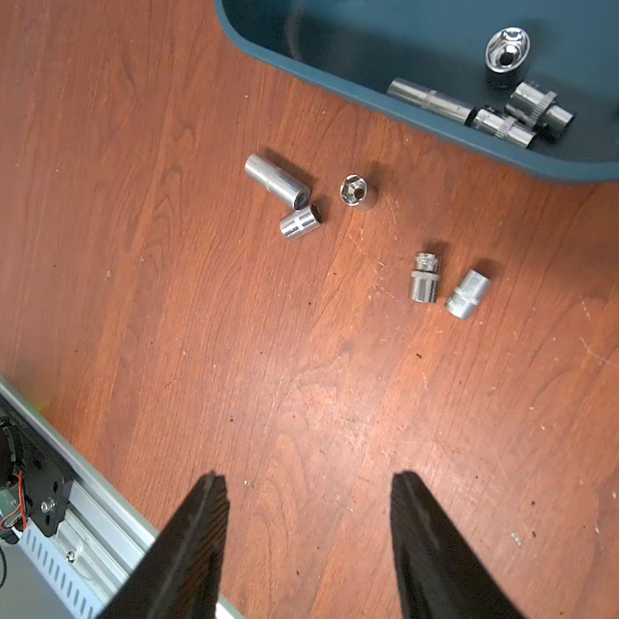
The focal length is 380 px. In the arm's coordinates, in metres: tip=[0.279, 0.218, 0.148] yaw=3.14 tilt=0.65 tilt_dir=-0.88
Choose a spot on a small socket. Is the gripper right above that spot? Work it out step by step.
Small socket: pixel (356, 190)
Spot straight below the gripper: (422, 382)
Offset right in the picture ≈ -0.035 m
Offset up in the picture ≈ 0.105 m
Picture right, in the arm's axes = (cos(yaw), sin(yaw)) = (cos(3.14), sin(3.14)) = (-1.000, 0.002)
Picture up, in the arm's axes = (-sin(yaw), cos(yaw)) = (-0.002, -1.000)
Move = offset right * picture right + offset up * picture up = -0.035 * (-1.000, 0.002) + 0.105 * (-0.002, -1.000) = (0.035, -0.105) m
New position = tip + move = (0.279, 0.218) + (0.035, -0.105) = (0.314, 0.113) m
Distance to move = sqrt(0.035^2 + (-0.105)^2) = 0.111 m
Lined up (within 0.02 m)? 0.111 >= 0.02, so no
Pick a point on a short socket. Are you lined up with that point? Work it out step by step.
Short socket: pixel (470, 292)
Spot straight below the gripper: (422, 382)
Offset right in the picture ≈ 0.027 m
Offset up in the picture ≈ 0.049 m
Picture right, in the arm's axes = (cos(yaw), sin(yaw)) = (cos(3.14), sin(3.14)) = (-1.000, 0.002)
Picture up, in the arm's axes = (-sin(yaw), cos(yaw)) = (-0.002, -1.000)
Move = offset right * picture right + offset up * picture up = 0.027 * (-1.000, 0.002) + 0.049 * (-0.002, -1.000) = (-0.027, -0.049) m
New position = tip + move = (0.279, 0.218) + (-0.027, -0.049) = (0.252, 0.169) m
Distance to move = sqrt((-0.027)^2 + (-0.049)^2) = 0.056 m
Lined up (within 0.02 m)? 0.056 >= 0.02, so no
